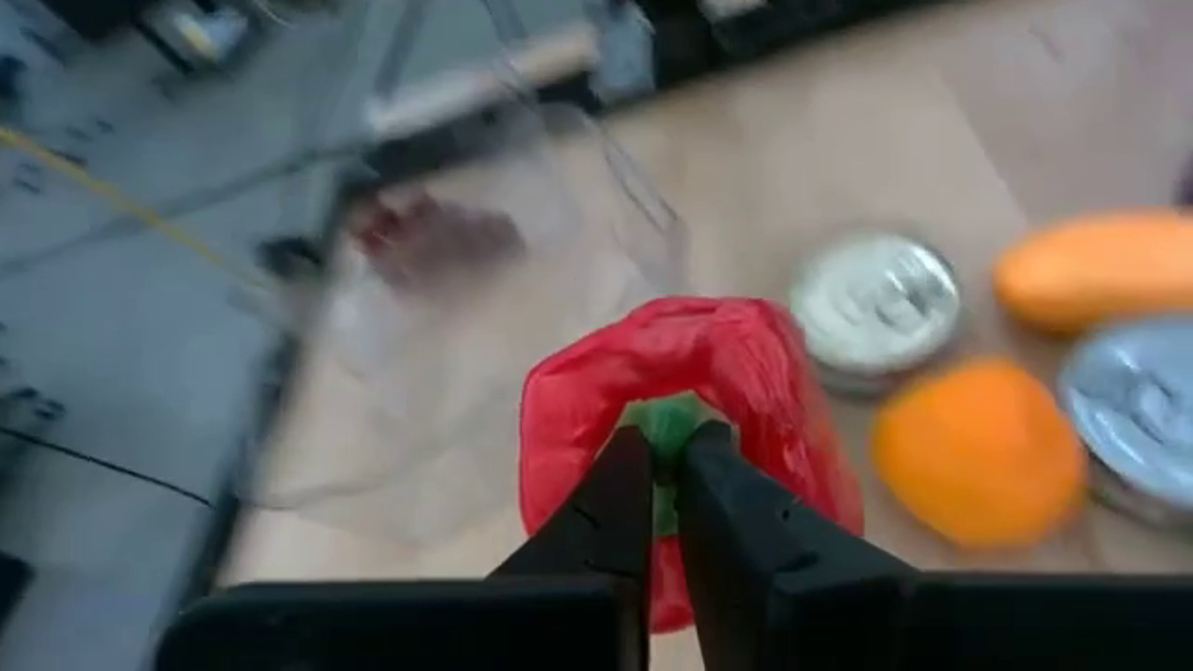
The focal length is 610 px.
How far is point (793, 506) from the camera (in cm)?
7.3
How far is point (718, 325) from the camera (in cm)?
12.8
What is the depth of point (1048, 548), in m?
0.249
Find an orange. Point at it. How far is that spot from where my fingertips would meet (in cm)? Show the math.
Where the fingertips would meet: at (657, 447), depth ~ 11.0 cm
Orange: at (979, 453), depth ~ 22.3 cm
Ahead = object depth - fingertip depth = 22.3 - 11.0 = 11.3 cm
Right of the fingertips ~ 13.1 cm
Down from the fingertips ~ 2.3 cm
Total distance = sqrt(ahead**2 + right**2 + down**2) = sqrt(11.3**2 + 13.1**2 + 2.3**2) = 17.5 cm
